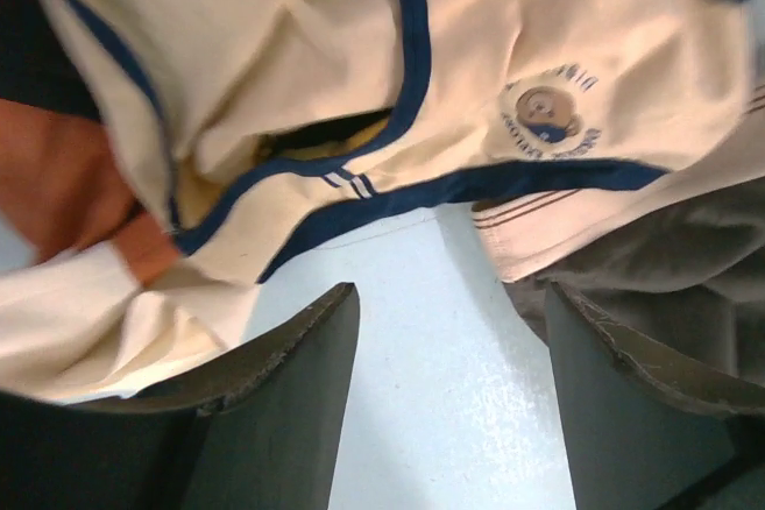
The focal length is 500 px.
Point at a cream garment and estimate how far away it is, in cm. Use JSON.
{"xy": [553, 61], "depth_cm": 15.5}
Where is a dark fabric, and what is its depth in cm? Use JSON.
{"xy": [708, 274], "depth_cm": 22.5}
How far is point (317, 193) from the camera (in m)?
0.20
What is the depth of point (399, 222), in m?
0.23
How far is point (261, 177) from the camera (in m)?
0.18
